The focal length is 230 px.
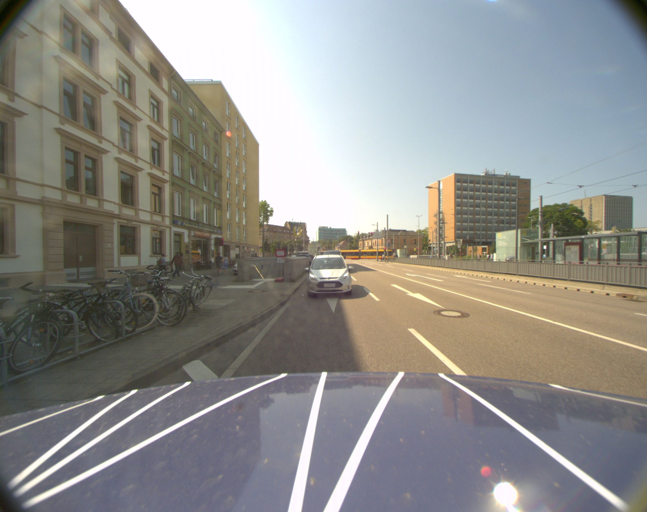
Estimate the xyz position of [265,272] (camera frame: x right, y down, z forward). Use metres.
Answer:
(-4.35, 1.03, 16.57)

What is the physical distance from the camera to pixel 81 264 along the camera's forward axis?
12.4 metres

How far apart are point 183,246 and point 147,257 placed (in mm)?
4258

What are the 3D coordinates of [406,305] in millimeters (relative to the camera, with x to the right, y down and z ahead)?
(2558, 1469, 7064)

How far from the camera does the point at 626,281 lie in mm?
8537

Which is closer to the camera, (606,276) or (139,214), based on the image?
(606,276)

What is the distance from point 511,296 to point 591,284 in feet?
15.5

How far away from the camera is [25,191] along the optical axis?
9894 mm

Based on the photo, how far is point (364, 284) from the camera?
1205 centimetres

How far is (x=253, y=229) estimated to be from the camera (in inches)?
1560

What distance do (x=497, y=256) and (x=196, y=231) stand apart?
3609 cm

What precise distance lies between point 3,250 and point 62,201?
308cm

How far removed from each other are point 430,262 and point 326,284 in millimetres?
20328

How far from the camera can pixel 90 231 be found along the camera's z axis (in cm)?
1311

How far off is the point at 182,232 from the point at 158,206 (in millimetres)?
3054

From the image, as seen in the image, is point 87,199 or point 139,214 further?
point 139,214

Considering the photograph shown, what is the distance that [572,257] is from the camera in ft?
66.5

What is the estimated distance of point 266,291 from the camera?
32.5 feet

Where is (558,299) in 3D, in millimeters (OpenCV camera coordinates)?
(8406, 1472, 8173)

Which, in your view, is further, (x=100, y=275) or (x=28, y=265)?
(x=100, y=275)

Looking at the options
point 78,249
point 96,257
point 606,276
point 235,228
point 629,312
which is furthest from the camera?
point 235,228

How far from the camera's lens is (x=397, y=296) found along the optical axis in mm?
8627

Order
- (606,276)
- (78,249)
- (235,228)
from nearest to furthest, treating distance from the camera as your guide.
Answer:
(606,276) → (78,249) → (235,228)
